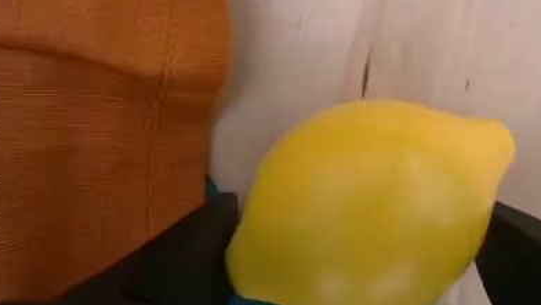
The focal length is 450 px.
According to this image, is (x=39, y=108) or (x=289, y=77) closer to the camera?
(x=39, y=108)

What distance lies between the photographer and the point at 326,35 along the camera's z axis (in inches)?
4.35

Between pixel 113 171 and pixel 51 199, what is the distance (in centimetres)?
1.2

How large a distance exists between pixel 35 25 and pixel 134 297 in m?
0.062

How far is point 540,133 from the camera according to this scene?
0.104m

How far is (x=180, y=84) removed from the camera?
97 mm

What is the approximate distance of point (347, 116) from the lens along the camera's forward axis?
3.34 inches

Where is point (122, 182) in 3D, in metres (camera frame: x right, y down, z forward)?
(-0.031, 0.006, 0.096)

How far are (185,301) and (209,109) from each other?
4.6 centimetres

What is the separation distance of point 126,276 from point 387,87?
73mm

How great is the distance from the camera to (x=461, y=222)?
0.264ft

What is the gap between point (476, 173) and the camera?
0.267 ft

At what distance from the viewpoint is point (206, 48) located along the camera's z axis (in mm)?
95

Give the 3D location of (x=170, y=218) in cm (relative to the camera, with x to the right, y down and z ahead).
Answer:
(-2.2, 1.5, 10.3)

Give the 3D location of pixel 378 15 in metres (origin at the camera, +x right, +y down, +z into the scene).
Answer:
(0.027, -0.034, 0.107)

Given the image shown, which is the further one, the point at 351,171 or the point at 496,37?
the point at 496,37

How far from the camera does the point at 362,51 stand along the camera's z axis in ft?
0.359

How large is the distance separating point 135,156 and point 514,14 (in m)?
0.092

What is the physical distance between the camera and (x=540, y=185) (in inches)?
4.14
